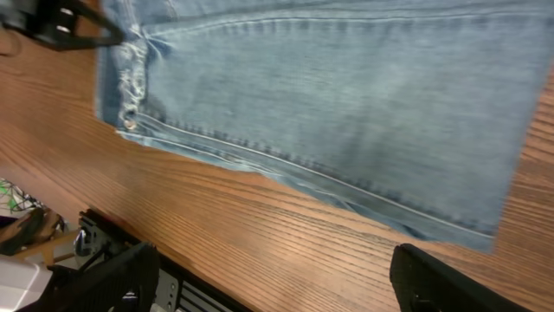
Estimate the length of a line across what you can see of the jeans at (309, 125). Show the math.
Physical span ≈ 52.4 cm
Endpoints: (113, 125), (527, 125)
Span in the image = 527 − 113 = 414 px
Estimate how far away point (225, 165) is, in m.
0.379
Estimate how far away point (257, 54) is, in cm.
33.2
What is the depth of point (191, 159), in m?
0.403
